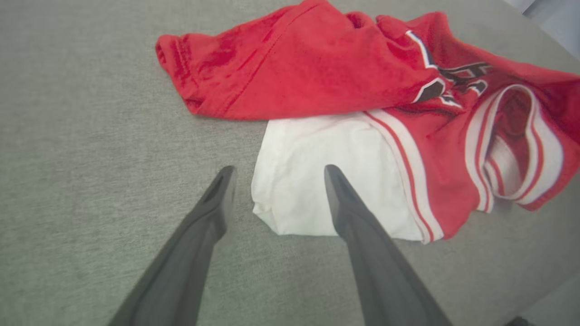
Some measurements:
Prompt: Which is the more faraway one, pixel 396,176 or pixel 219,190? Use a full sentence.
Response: Between pixel 396,176 and pixel 219,190, the more distant from the lens is pixel 396,176.

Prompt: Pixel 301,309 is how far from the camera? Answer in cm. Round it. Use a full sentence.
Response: Relative to the camera, pixel 301,309 sits at a depth of 13cm.

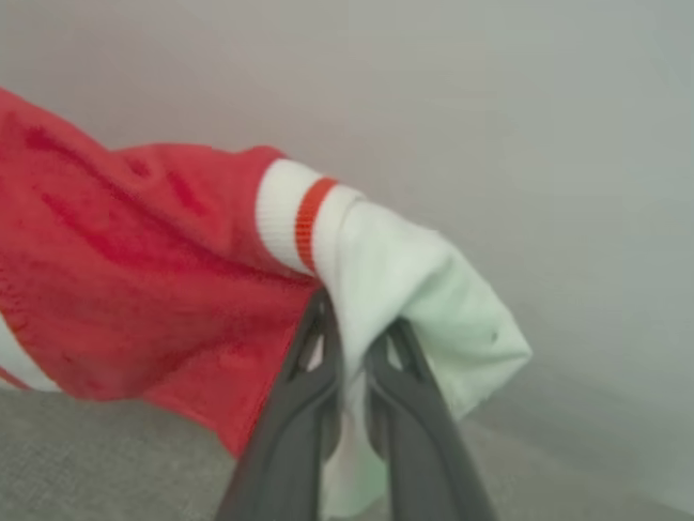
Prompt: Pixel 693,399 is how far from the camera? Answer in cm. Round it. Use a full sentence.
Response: Relative to the camera, pixel 693,399 sits at a depth of 40cm.

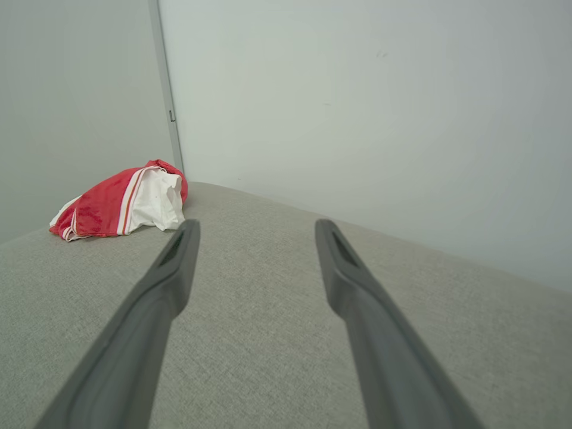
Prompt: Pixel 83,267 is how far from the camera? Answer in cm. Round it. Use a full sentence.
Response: Relative to the camera, pixel 83,267 sits at a depth of 34cm.

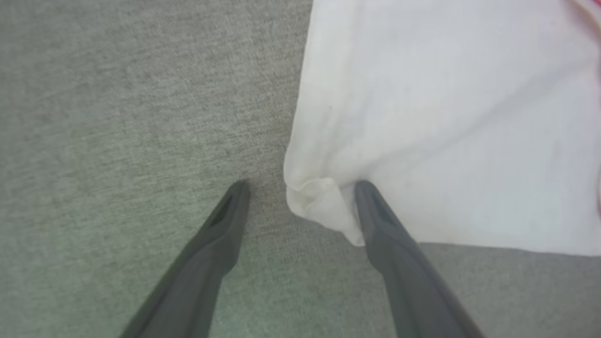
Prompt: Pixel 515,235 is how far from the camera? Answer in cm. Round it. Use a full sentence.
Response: Relative to the camera, pixel 515,235 sits at a depth of 10cm.

